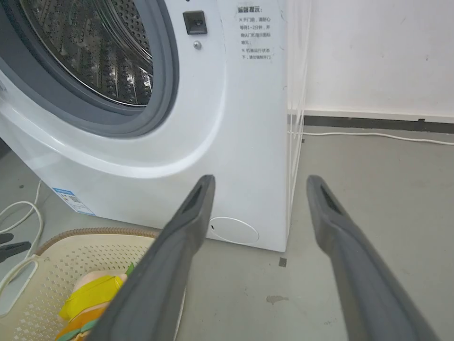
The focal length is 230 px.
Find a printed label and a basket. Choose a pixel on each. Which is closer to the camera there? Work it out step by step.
Printed label: at (254, 20), depth ≈ 22.4 cm
Basket: at (86, 250), depth ≈ 50.7 cm
Compare the depths: 22.4 < 50.7
Closer: printed label
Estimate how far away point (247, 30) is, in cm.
23.2
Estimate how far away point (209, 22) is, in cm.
25.0
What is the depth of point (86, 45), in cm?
46.8
